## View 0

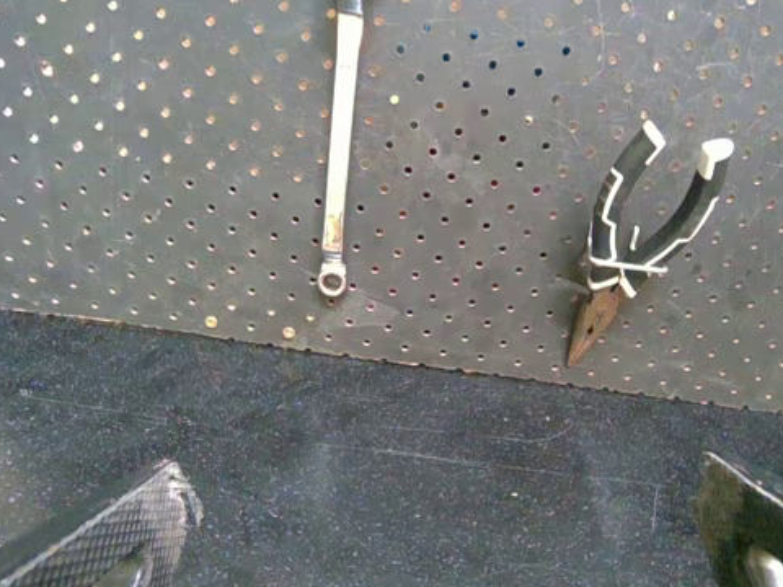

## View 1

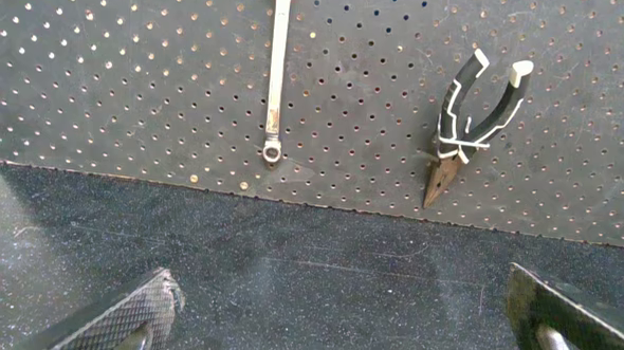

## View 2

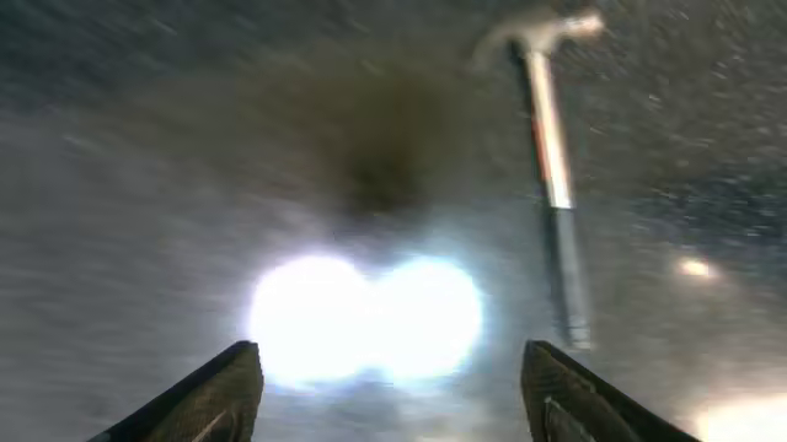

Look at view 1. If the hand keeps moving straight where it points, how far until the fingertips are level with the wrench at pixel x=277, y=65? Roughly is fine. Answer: 24 cm.
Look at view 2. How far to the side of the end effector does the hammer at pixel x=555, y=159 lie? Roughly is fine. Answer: Right 9 cm.
